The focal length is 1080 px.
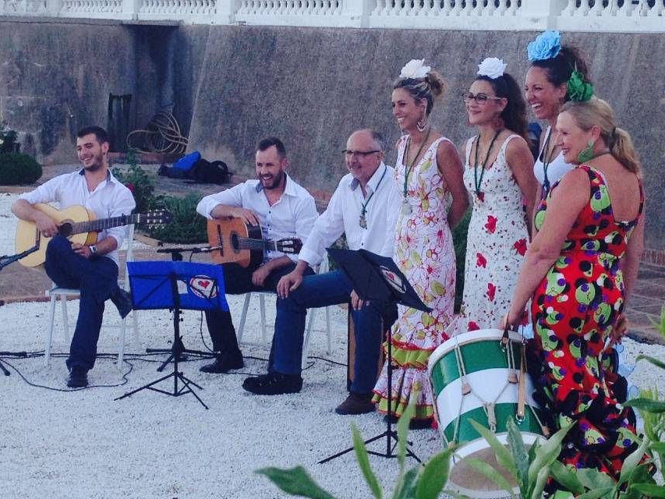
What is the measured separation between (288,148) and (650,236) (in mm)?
6332

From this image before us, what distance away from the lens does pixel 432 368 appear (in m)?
4.17

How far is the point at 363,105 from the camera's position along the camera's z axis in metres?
13.7

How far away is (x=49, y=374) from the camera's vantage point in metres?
6.38

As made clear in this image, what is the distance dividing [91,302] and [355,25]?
339 inches

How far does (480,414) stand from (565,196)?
85 cm

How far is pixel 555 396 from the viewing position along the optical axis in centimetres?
401

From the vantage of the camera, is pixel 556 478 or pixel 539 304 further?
pixel 539 304

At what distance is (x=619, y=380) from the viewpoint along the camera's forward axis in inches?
174

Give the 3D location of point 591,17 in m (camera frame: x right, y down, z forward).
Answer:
(2.63, -2.35, 10.97)

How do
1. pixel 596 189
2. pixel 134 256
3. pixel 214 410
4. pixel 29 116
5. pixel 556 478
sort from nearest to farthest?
pixel 556 478 → pixel 596 189 → pixel 214 410 → pixel 134 256 → pixel 29 116

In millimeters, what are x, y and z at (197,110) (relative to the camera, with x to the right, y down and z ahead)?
(-2178, -2247, 17403)

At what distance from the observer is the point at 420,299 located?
4.95 m

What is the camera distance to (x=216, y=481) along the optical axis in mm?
4742

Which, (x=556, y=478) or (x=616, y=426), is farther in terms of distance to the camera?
(x=616, y=426)

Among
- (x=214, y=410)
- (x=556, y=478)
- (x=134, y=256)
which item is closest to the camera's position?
(x=556, y=478)

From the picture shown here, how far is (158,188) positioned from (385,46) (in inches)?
152

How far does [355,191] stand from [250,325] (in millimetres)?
2267

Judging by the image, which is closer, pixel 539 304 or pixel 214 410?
pixel 539 304

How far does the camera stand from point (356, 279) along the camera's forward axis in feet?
16.2

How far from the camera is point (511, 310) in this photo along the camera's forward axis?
405 cm

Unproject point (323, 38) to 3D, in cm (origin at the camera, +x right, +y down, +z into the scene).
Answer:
(-13, -285, 1458)

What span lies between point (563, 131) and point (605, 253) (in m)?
0.49
